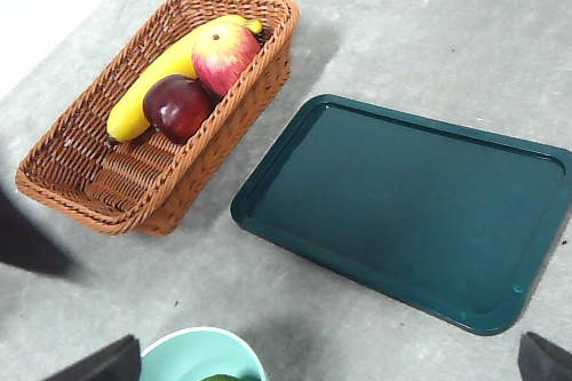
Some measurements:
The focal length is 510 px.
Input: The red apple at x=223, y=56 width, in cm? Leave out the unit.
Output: 6.9
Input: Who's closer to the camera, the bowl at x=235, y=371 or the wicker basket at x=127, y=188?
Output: bowl
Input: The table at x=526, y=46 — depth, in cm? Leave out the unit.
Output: 47.2
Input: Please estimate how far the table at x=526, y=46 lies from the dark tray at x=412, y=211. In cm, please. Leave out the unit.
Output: 19.8
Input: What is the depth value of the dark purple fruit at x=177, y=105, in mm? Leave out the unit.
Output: 487
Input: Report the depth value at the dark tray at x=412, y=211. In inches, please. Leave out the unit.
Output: 16.3
